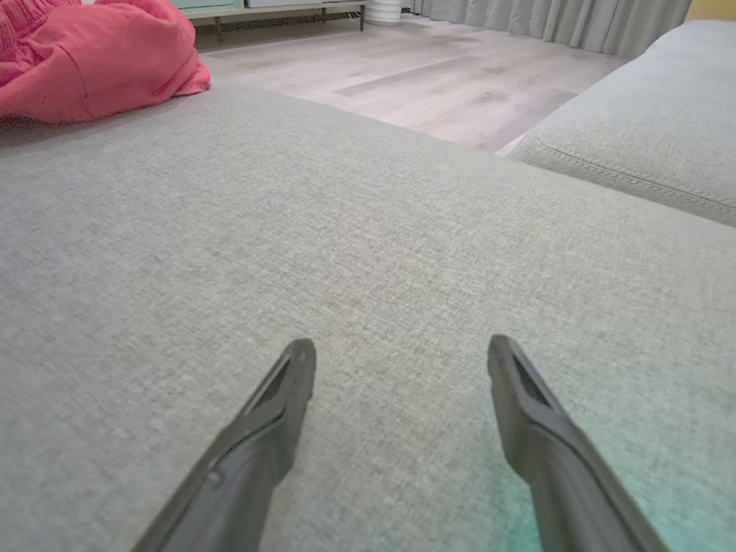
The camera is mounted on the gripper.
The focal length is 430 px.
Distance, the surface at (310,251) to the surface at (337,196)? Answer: 0.046 metres
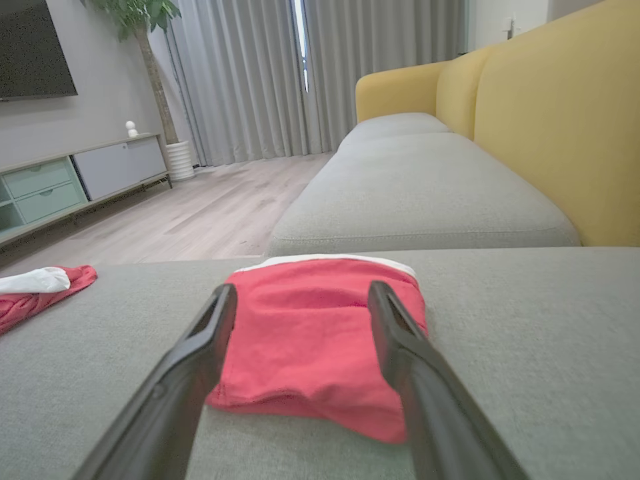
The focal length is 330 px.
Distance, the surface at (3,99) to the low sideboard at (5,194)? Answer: 0.682 metres
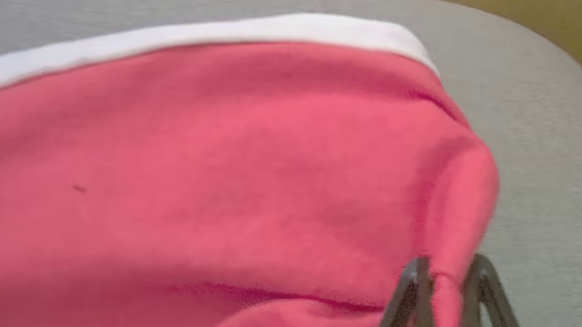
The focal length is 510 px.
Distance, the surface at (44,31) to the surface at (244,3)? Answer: 0.091 metres
